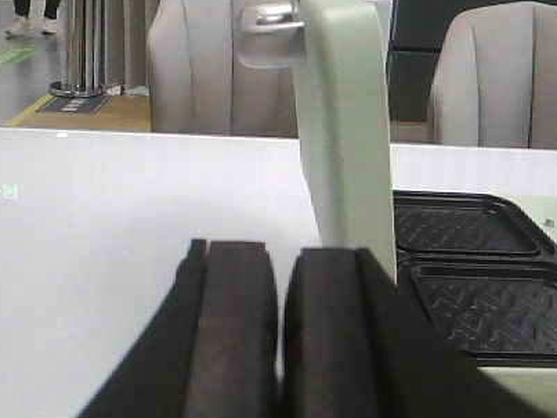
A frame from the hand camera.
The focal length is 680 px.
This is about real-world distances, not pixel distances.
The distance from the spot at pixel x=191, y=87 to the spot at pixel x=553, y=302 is 1.351 meters.
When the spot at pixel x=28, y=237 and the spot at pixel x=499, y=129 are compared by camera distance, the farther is the spot at pixel x=499, y=129.
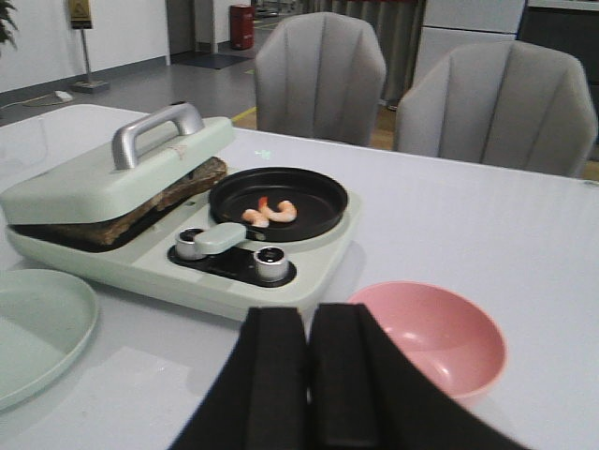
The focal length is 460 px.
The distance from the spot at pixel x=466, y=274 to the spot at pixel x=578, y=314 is 0.118 meters.
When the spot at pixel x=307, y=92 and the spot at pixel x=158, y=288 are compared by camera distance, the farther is the spot at pixel x=307, y=92.
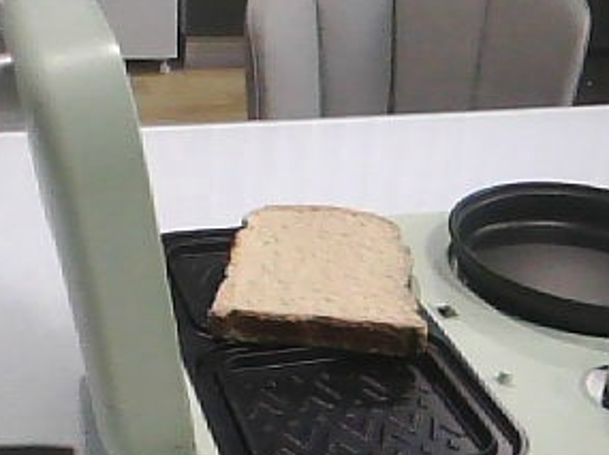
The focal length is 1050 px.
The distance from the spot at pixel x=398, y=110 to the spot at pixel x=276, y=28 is 0.251 meters.
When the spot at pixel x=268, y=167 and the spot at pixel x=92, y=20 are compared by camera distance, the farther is the spot at pixel x=268, y=167.
